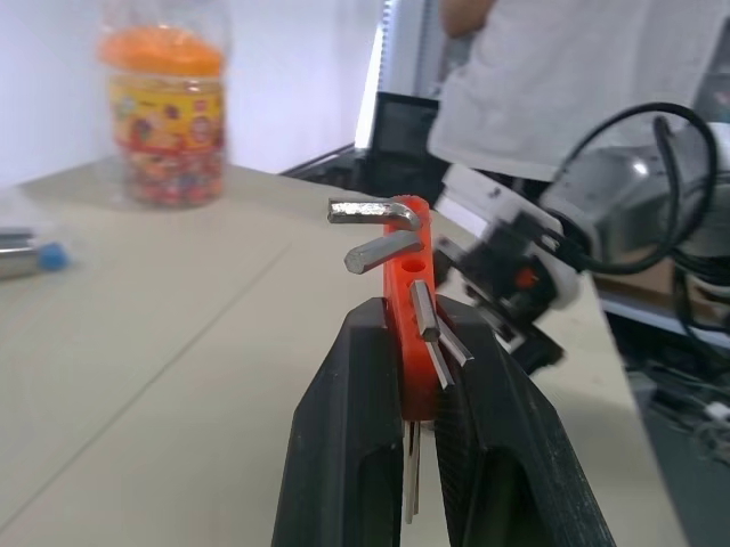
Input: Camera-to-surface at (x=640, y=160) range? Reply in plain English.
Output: The estimated depth of the surface at (x=640, y=160) from the camera is 10.1 in.
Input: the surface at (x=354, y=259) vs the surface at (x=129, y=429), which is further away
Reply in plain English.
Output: As for the surface at (x=354, y=259) and the surface at (x=129, y=429), the farther away is the surface at (x=129, y=429).
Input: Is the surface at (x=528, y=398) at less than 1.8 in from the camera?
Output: no
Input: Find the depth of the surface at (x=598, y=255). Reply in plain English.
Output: Along the camera's viewing axis, the surface at (x=598, y=255) is 10.1 in out.
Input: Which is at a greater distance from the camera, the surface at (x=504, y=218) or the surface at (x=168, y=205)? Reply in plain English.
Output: From the camera's viewpoint, the farther of the surface at (x=504, y=218) and the surface at (x=168, y=205) is the surface at (x=168, y=205).
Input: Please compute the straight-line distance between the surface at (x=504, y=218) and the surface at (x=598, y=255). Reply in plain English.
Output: distance from the surface at (x=504, y=218) to the surface at (x=598, y=255) is roughly 2.5 in
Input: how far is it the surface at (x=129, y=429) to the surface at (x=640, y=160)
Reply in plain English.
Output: The segment joining the surface at (x=129, y=429) and the surface at (x=640, y=160) has a length of 14.3 in.
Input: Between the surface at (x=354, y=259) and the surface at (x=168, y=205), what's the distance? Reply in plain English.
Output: The vector from the surface at (x=354, y=259) to the surface at (x=168, y=205) has a length of 23.1 in.
